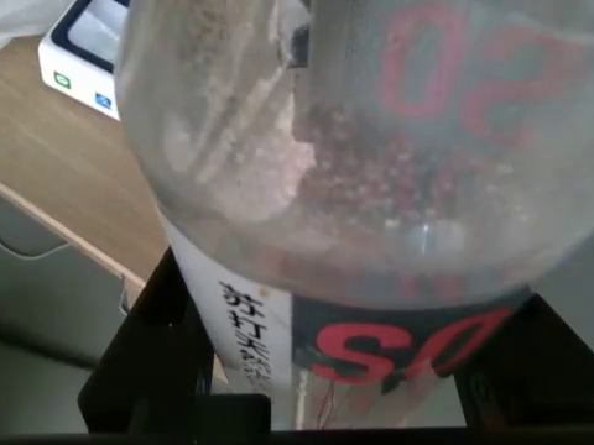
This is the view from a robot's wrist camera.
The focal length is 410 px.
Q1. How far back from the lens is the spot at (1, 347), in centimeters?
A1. The camera is 91.1 cm from the spot at (1, 347).

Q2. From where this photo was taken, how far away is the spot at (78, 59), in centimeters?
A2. I'd estimate 39.1 cm.

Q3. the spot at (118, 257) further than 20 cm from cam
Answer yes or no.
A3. Yes.

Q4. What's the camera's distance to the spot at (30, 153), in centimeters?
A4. Estimated at 40.2 cm.

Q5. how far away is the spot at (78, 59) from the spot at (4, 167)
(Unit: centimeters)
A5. ~13.1 cm

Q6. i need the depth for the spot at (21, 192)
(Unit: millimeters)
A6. Estimated at 388 mm.

